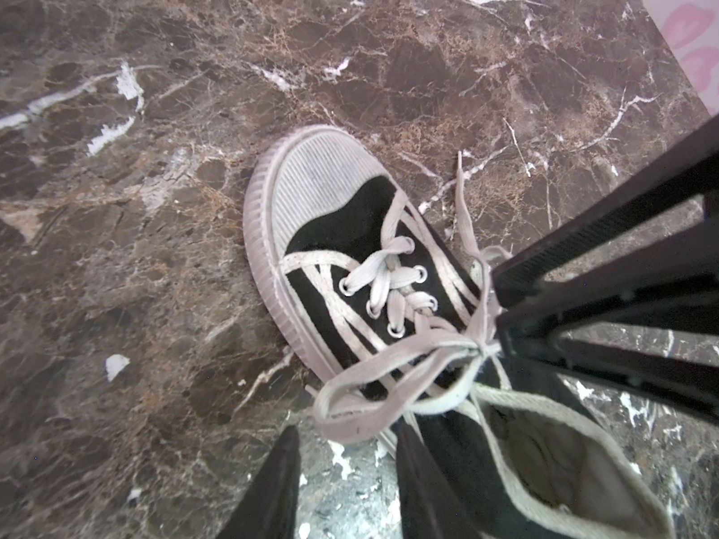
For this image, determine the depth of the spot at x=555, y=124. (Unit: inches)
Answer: 12.1 in or so.
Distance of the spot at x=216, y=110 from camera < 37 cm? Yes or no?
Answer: Yes
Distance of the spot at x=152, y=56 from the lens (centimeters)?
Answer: Depth: 17.2 cm.
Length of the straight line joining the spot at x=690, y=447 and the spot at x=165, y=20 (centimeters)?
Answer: approx 49.8 cm
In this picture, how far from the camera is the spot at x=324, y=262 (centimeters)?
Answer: I'd estimate 14.2 cm.
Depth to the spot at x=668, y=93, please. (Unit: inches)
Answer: 16.5 in.
